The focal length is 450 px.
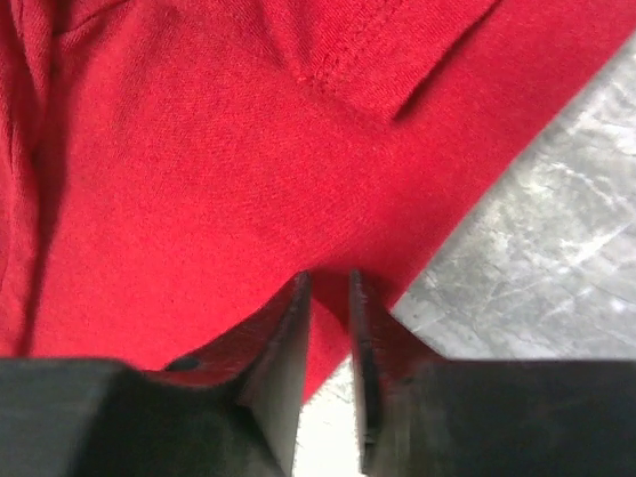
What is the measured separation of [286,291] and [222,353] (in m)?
0.044

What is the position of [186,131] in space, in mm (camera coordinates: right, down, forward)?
(-43, -35, 148)

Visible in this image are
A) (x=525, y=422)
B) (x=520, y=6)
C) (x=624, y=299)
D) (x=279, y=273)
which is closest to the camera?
(x=525, y=422)

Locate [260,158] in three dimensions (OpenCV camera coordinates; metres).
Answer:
(-0.018, -0.026, 0.144)

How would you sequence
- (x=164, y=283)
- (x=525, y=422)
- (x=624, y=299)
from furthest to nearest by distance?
(x=164, y=283) → (x=624, y=299) → (x=525, y=422)

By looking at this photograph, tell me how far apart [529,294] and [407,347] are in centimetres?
6.9

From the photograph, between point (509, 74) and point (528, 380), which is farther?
point (509, 74)

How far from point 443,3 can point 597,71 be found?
4.1 centimetres

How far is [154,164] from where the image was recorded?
15.7 centimetres

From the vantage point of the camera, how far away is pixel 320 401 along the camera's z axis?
0.587 feet

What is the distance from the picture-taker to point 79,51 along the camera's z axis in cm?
14.8

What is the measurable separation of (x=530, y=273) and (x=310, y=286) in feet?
0.225

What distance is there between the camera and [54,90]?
158 millimetres

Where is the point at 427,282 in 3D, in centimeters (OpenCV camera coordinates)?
(3.5, 1.4, 14.4)

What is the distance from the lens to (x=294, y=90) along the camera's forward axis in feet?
0.433

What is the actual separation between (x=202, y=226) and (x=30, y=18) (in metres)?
0.083

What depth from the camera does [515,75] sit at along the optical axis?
0.362 ft

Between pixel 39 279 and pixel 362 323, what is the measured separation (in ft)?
0.530

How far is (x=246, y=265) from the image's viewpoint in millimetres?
161

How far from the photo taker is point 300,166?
5.51 inches

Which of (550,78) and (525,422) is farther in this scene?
(550,78)

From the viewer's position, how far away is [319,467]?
0.195m
